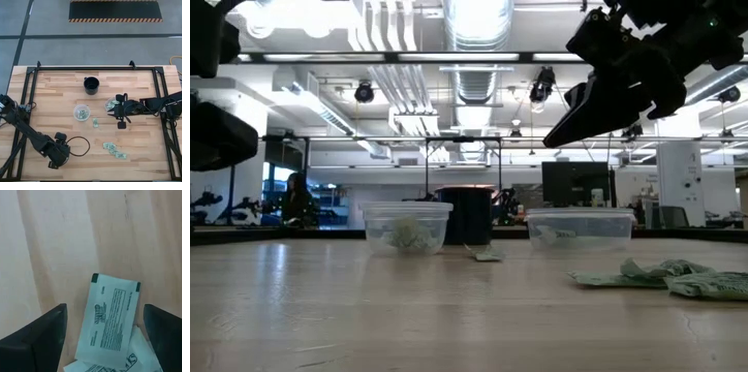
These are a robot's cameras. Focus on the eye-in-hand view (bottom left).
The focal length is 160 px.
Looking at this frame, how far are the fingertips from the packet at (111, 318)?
The fingertips are 0.9 cm from the packet at (111, 318).
